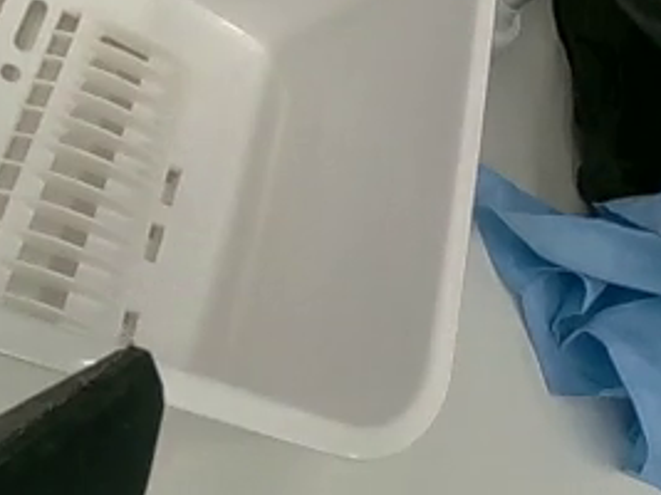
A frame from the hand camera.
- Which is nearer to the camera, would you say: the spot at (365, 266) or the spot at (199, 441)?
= spot at (365, 266)
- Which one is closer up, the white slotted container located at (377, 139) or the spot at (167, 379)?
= spot at (167, 379)
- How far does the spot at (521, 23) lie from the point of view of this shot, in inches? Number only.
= 27.3
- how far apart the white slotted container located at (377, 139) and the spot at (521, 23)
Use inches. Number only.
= 12.2
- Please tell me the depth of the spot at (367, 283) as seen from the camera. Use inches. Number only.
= 15.4
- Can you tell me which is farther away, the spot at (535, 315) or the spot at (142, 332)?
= spot at (535, 315)
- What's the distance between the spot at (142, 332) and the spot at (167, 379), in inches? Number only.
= 6.4
